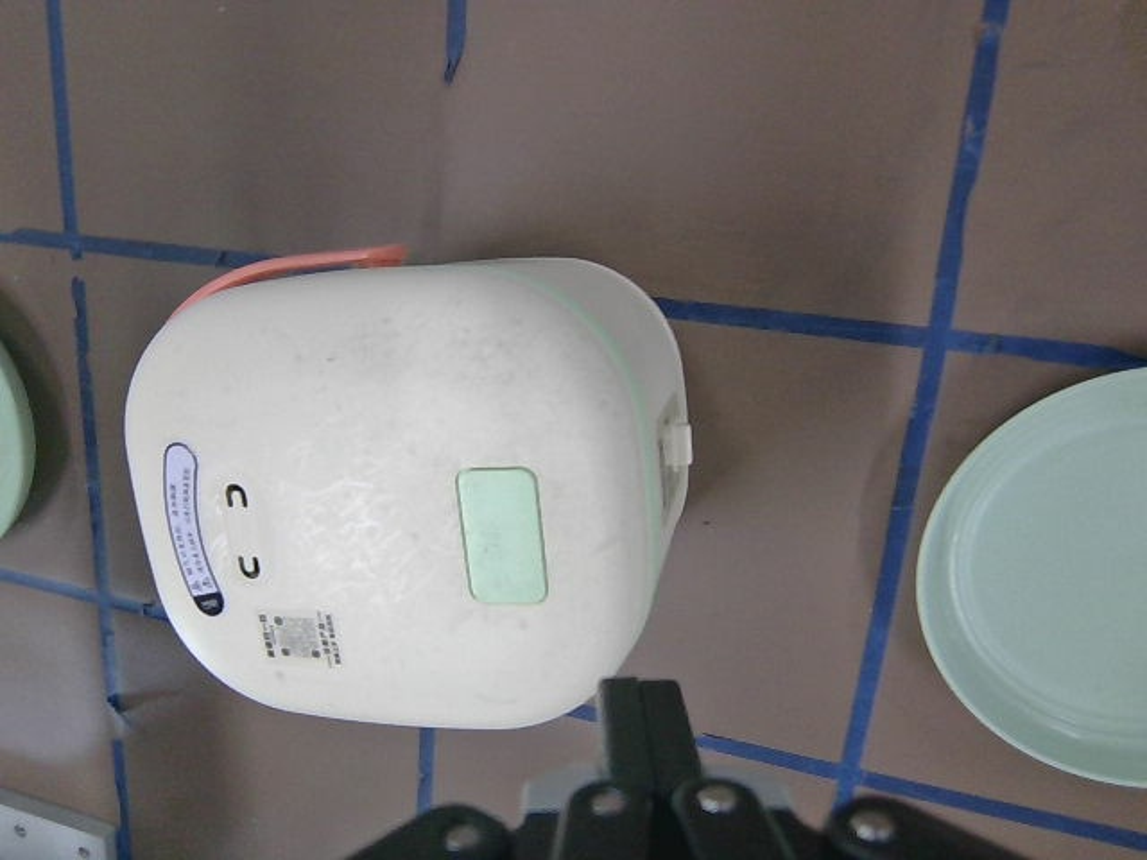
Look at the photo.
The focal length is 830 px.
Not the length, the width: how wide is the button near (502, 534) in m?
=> 0.025 m
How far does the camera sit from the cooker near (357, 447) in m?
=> 0.265 m
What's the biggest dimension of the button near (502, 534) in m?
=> 0.045 m
